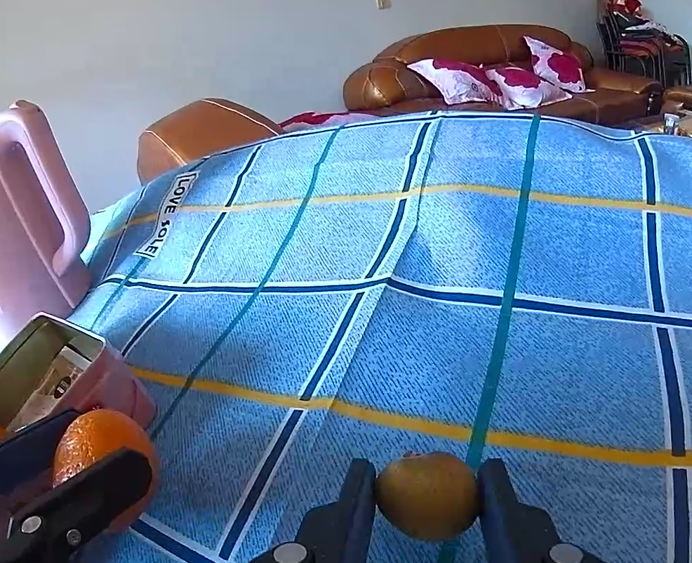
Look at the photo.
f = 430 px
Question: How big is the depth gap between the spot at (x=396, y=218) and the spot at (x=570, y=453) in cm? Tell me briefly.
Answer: 14.3 centimetres farther.

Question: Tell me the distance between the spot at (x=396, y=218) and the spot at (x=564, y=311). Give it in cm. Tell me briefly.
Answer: ~12.4 centimetres

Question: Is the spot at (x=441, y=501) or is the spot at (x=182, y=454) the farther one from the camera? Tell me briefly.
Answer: That's the spot at (x=182, y=454).

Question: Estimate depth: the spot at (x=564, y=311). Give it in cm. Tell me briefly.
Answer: It's roughly 18.3 centimetres from the lens.

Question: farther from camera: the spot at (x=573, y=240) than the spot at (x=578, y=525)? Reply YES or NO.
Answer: YES

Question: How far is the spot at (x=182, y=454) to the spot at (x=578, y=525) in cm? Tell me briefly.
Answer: 16.7 centimetres or so.

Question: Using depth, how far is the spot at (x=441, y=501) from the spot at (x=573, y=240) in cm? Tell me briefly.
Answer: Approximately 17.2 centimetres.

